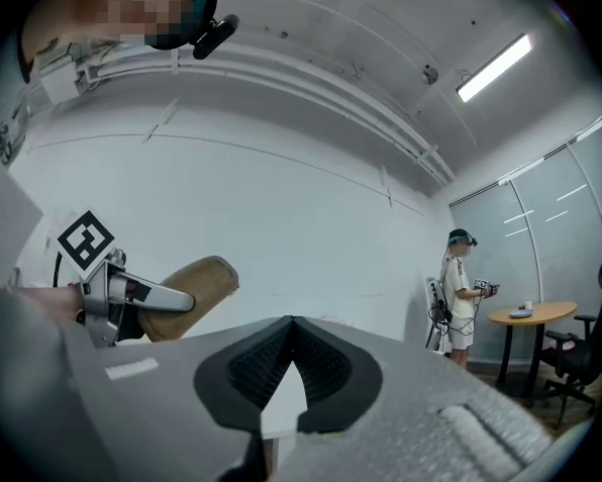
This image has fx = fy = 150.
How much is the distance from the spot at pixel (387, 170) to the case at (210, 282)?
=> Just about 215.8 cm.
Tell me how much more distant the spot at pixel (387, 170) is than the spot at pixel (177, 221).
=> My estimate is 93.9 cm.
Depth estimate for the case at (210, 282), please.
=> 19.9 cm.
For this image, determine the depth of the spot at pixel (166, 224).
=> About 72.9 cm from the camera.
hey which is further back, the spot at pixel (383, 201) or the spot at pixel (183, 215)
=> I'd go with the spot at pixel (383, 201).
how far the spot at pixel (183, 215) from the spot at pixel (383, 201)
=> Roughly 173.3 cm.
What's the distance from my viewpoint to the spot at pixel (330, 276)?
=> Somewhere near 102.4 cm.
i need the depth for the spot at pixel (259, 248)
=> Estimated at 90.7 cm.
